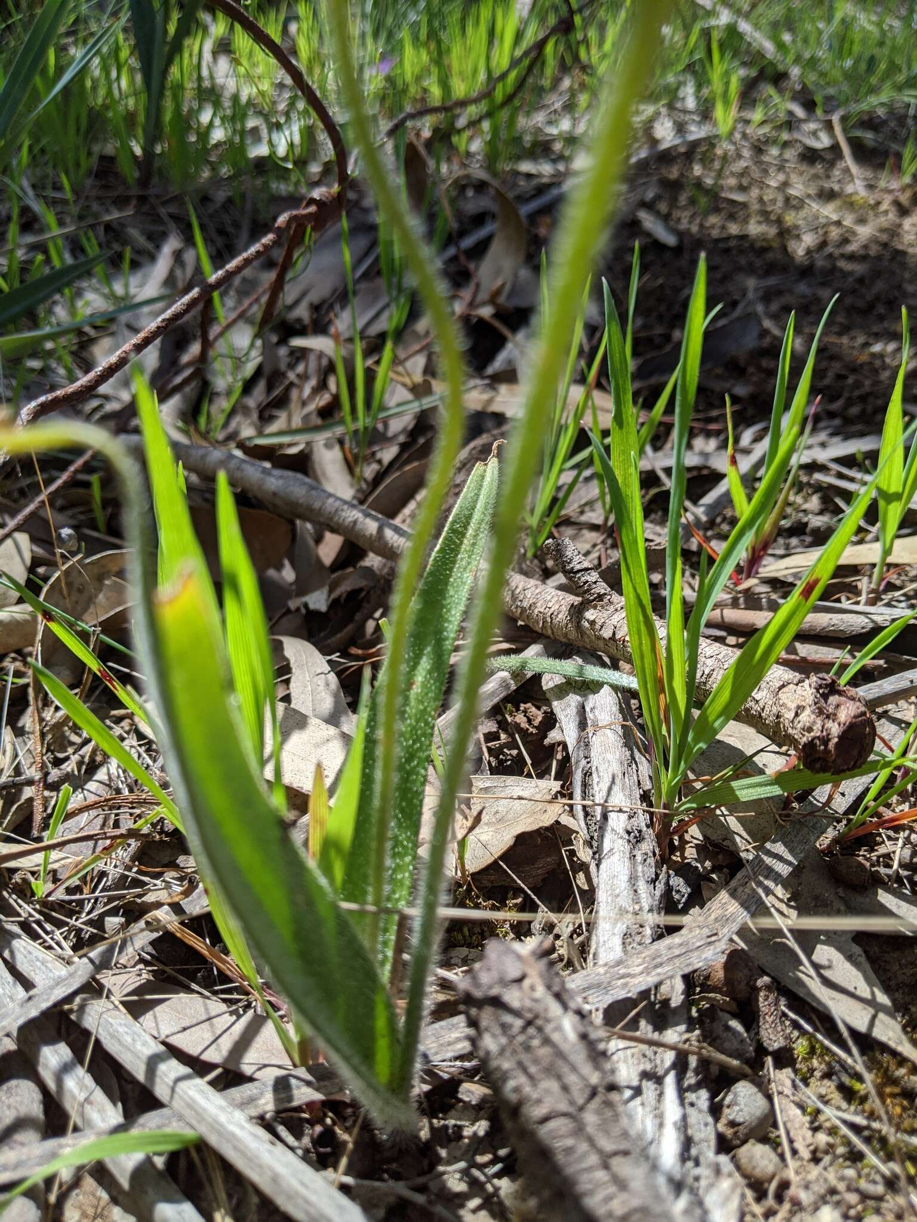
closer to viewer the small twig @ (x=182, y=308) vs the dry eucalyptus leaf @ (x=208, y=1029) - the dry eucalyptus leaf
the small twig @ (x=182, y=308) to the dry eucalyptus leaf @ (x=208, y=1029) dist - 8 inches
